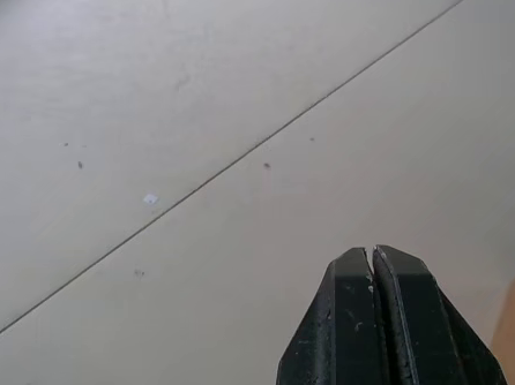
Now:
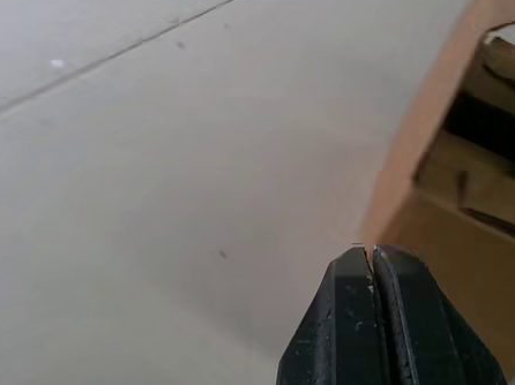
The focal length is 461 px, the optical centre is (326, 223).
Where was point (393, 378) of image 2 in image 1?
on the gripper
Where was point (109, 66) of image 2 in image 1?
[199, 197]
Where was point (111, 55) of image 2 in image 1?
[201, 184]
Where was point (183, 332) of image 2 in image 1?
out of view
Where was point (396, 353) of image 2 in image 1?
on the gripper
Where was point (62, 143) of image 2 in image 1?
[159, 298]
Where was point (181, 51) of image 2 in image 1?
[269, 173]
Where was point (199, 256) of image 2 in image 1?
out of view
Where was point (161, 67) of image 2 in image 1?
[250, 195]
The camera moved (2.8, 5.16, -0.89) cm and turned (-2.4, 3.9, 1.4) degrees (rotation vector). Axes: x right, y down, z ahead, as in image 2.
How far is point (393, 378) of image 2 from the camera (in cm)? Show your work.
Match in image 1: it moves with the camera, so can't triangulate
Depth by eye ≈ 6.1 cm
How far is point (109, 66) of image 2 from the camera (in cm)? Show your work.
Match in image 1: (199, 197)
Lens distortion: small
Corrected for the turn = (199, 197) rotated by (2.4, -3.9, -1.4) degrees = (163, 180)
Disparity in y = 180 − 66 = 114 px
Pixels from centre = 180 − 223 = -43 px
Depth = (focal length × move down − pixels from centre × move ahead) ÷ disparity = (461 × 5.16 − (-43) × (-0.89)) ÷ 114 = (2378.76 − 38.27) ÷ 114 = 2340.49 ÷ 114 = 20.5 cm
